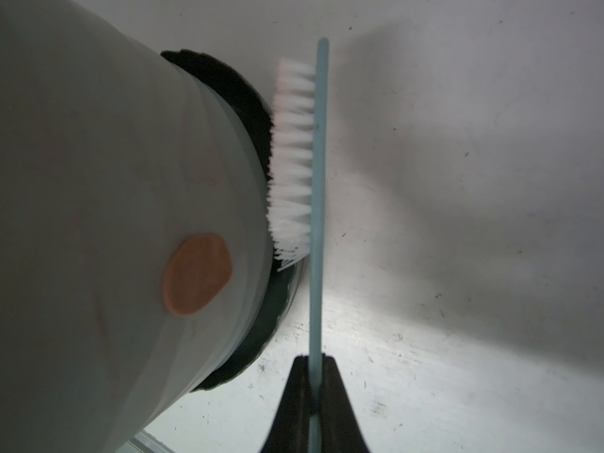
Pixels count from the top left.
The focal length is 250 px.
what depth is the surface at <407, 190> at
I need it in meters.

It's roughly 0.139m from the lens.

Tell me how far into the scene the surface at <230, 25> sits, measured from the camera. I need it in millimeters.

Roughly 180mm from the viewpoint.

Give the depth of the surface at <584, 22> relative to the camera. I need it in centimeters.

Close to 10.8cm.

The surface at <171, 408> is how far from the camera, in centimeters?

Around 22.5cm.

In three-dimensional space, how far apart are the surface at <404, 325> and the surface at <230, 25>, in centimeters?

They're about 21.7cm apart.

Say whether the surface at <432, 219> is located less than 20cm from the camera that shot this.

yes

